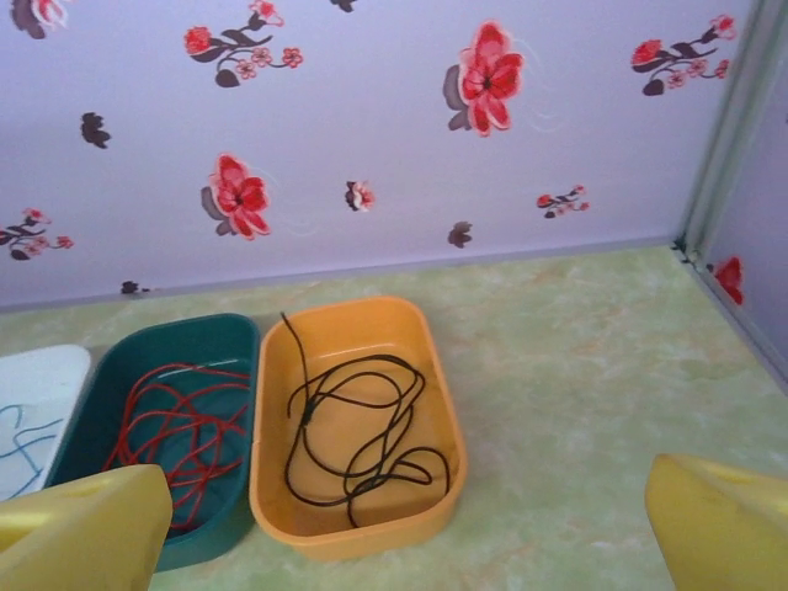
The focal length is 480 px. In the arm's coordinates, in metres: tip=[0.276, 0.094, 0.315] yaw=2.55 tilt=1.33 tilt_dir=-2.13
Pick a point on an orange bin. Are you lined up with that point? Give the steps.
Orange bin: at (321, 536)
Going straight down, the gripper lands: below the image
Error right in the image ≈ -0.086 m
Error up in the image ≈ 0.101 m
Image right, in the arm's axes = (cos(yaw), sin(yaw)) = (cos(2.55), sin(2.55)) = (-0.830, 0.558)
Image up, in the arm's axes = (-sin(yaw), cos(yaw)) = (-0.558, -0.830)
Move = error right · image right + error up · image up = -0.086 · (-0.830, 0.558) + 0.101 · (-0.558, -0.830) = (0.015, -0.132) m
Target = tip + move = (0.276, 0.094) + (0.015, -0.132) = (0.291, -0.038) m
Length of the move = √(0.015² + (-0.132)²) = 0.133 m
Lined up (within 0.02 m)? 0.133 ≥ 0.02, so no
